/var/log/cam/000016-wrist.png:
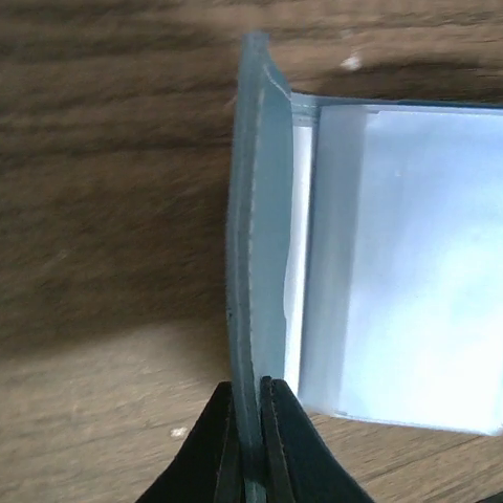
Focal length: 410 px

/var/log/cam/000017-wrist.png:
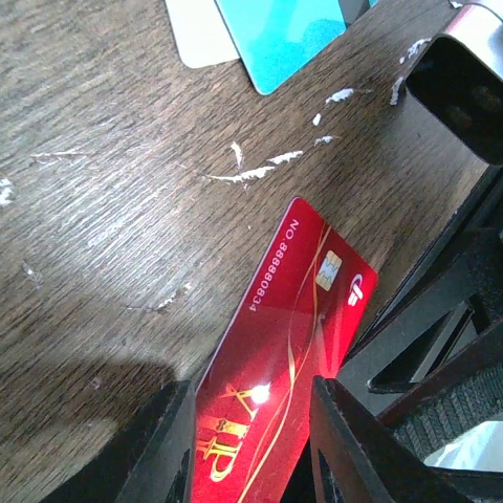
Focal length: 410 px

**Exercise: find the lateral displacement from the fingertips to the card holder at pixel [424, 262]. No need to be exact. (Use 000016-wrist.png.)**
Probably 0.05 m to the right.

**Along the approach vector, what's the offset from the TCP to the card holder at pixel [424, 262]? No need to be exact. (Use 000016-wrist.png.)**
The card holder at pixel [424, 262]: 0.03 m.

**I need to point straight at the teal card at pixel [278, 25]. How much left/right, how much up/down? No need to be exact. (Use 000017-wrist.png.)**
It needs 0.01 m to the right and 0.08 m up.

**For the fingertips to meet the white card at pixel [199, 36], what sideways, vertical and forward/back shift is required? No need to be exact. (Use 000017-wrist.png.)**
The fingertips need to go 0.01 m to the left, 0.08 m up and 0.02 m forward.

